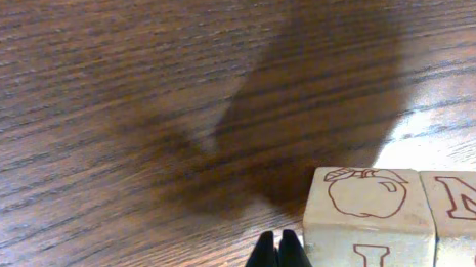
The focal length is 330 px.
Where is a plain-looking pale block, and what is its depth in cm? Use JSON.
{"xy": [369, 222], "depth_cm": 8.0}
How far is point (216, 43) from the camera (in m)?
0.084
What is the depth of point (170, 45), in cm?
8.0
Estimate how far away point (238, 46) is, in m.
0.086
